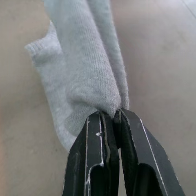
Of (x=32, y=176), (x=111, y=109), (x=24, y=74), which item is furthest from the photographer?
(x=24, y=74)

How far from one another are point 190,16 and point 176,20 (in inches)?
0.86

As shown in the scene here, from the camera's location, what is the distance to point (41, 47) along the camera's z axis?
0.620ft

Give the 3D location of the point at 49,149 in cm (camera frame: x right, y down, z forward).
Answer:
(-5.0, 5.3, 16.5)

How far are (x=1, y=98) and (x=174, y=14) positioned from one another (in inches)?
9.94

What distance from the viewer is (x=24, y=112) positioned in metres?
0.18

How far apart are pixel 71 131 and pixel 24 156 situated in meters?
0.08

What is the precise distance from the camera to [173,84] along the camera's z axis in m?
0.18

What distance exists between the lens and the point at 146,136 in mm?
68

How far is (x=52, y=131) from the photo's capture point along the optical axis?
171 mm

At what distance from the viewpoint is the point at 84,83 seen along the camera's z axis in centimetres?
9.9

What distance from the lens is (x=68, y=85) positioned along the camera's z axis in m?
0.11

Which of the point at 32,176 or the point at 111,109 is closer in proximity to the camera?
the point at 111,109

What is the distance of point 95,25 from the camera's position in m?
0.12

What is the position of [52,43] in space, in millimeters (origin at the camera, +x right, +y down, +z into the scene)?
(-56, -66, 193)

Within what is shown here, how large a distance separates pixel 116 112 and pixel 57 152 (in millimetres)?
103

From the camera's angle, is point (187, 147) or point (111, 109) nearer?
point (111, 109)

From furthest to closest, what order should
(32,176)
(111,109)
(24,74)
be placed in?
1. (24,74)
2. (32,176)
3. (111,109)

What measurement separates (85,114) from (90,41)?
51 millimetres

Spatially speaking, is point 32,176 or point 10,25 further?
point 10,25

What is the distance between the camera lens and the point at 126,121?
0.249 ft

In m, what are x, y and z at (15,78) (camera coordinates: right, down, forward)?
(-0.101, -0.024, 0.193)

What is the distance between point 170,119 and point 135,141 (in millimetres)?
124
